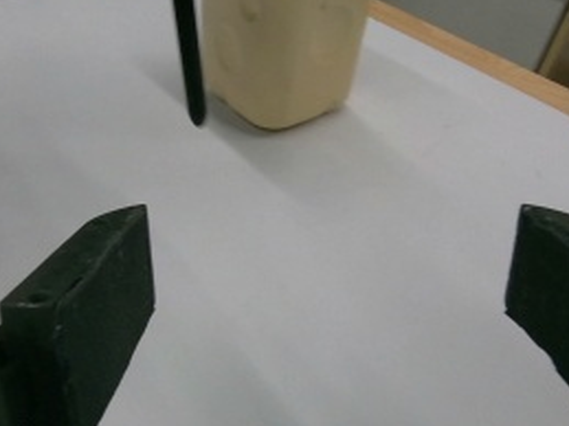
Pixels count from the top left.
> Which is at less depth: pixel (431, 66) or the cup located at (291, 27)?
The cup located at (291, 27).
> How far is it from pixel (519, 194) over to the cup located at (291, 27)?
6.5 inches.
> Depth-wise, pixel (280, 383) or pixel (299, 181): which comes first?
Pixel (280, 383).
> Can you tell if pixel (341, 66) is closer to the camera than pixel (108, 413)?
No.
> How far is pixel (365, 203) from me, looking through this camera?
10.3 inches.
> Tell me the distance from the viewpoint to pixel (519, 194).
11.1 inches.
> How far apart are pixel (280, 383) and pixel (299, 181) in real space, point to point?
4.8 inches.
